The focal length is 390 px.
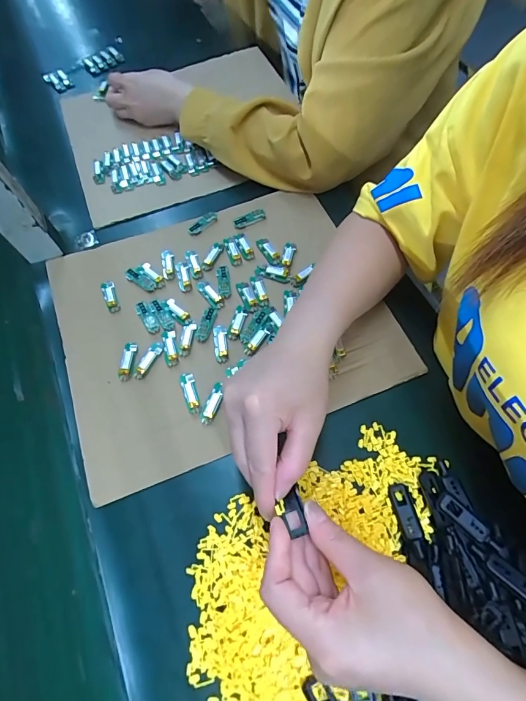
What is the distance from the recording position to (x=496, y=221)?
0.758 feet

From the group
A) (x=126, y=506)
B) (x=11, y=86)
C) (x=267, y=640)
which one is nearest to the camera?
(x=267, y=640)

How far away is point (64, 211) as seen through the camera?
1.624ft

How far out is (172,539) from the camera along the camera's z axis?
0.342 meters

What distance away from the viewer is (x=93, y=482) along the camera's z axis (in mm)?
364

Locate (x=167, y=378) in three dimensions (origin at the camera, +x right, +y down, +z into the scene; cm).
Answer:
(-10.0, 2.8, 40.3)

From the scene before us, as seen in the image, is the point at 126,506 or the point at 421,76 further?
the point at 421,76

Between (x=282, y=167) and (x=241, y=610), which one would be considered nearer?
(x=241, y=610)

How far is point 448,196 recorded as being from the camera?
28.5 cm

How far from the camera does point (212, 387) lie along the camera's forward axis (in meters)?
0.394

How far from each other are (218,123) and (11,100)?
0.376 metres

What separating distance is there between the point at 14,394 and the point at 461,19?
0.666m

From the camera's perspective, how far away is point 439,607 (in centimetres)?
21.9

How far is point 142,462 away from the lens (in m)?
0.372

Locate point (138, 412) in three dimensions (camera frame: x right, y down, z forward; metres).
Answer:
(-0.127, 0.063, 0.394)

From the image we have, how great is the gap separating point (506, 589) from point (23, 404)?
479 millimetres

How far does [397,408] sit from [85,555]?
0.322 meters

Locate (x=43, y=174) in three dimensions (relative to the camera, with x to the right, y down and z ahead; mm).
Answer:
(-322, -258, 545)

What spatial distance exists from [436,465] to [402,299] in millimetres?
173

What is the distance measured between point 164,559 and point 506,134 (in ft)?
1.318

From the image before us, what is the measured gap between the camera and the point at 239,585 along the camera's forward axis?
320mm

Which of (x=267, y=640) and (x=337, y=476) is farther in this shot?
(x=337, y=476)

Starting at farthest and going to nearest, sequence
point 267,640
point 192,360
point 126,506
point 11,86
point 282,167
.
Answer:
1. point 11,86
2. point 282,167
3. point 192,360
4. point 126,506
5. point 267,640
